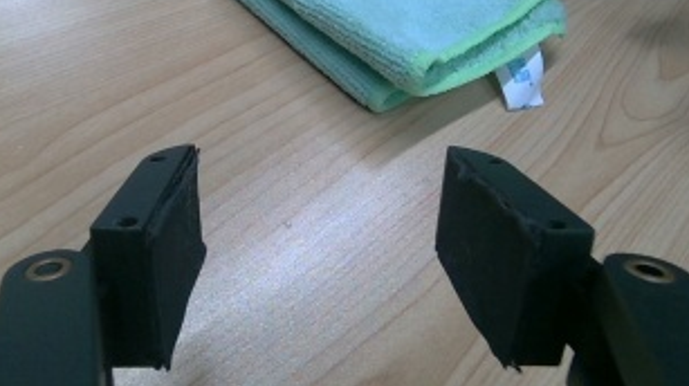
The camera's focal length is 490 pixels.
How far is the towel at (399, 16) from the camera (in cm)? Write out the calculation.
Actual size ≈ 13.5 cm
Edge pixels: (259, 16), (564, 16)
Apparent size = 564 - 259 = 305 px
Distance = focal length · actual size / apparent size = 490 · 13.5 / 305 = 21.7 cm
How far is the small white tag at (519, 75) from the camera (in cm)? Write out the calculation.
Actual size ≈ 2.3 cm
Edge pixels: (519, 57), (519, 108)
Apparent size = 108 - 57 = 51 px
Distance = focal length · actual size / apparent size = 490 · 2.3 / 51 = 22.1 cm
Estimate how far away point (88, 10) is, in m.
0.206
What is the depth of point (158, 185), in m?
0.082
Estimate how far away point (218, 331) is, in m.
0.134
